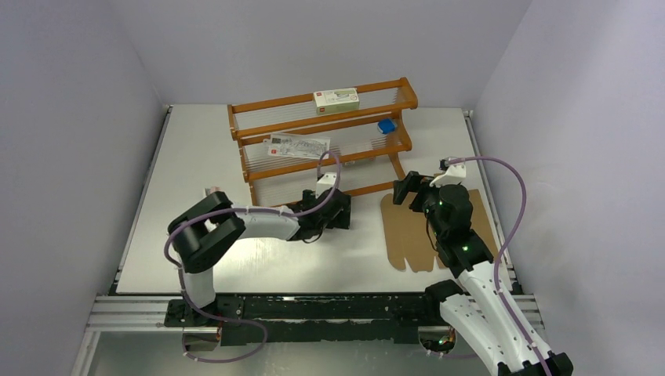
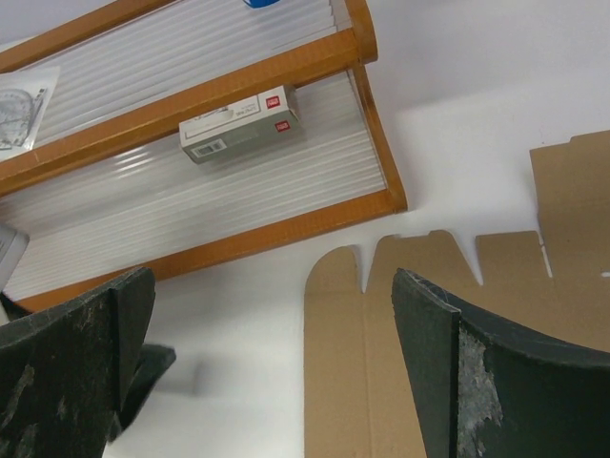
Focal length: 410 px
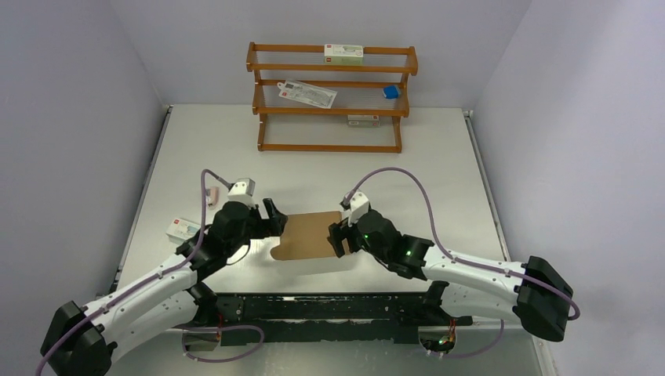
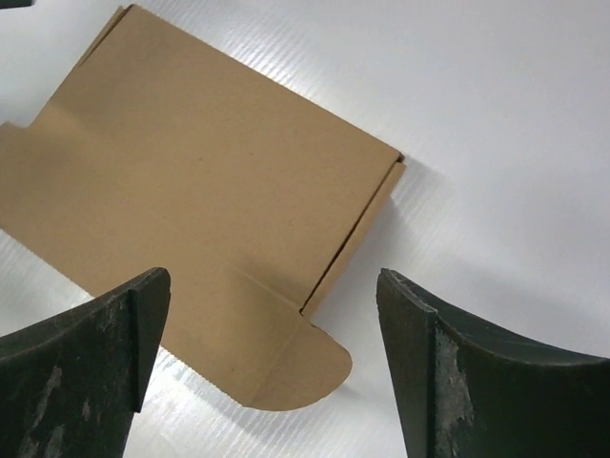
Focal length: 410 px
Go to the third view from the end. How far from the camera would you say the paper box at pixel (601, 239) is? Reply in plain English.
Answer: Around 12.4in.
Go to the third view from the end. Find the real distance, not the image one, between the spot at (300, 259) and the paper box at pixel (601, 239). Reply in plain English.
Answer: Somewhere around 9.1in.
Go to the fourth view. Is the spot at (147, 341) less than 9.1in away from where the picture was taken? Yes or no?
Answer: Yes
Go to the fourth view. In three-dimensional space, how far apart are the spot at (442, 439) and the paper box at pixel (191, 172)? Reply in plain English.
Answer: Straight line: 6.4in.
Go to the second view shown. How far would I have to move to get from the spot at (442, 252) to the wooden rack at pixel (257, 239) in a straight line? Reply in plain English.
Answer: approx 6.3in
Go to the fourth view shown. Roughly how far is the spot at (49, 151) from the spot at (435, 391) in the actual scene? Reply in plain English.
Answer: Close to 8.4in.
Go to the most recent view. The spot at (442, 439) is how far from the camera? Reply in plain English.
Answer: I'd say 3.5in.
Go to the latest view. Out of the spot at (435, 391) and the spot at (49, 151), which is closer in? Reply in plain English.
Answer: The spot at (435, 391) is nearer the lens.
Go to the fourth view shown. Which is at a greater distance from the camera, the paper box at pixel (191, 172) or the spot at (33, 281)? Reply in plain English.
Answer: The spot at (33, 281) is more distant.
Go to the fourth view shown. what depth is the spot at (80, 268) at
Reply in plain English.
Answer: Its depth is about 7.7in.
